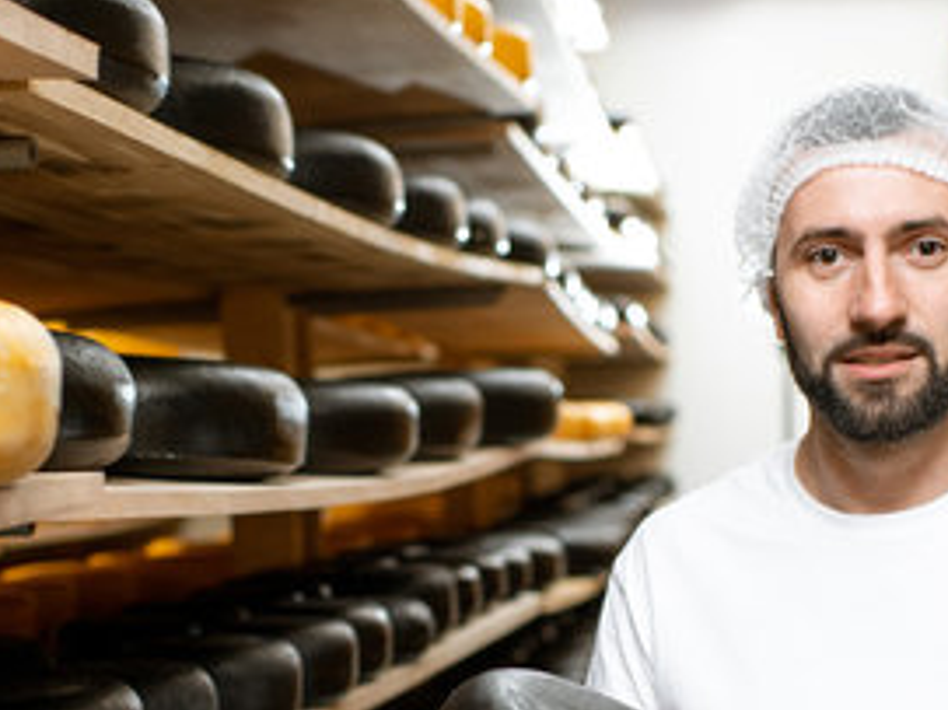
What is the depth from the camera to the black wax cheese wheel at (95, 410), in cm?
156.0
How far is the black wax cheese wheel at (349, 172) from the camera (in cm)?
257.6
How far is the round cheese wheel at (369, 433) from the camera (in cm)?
260.0
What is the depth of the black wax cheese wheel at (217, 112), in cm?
207.4
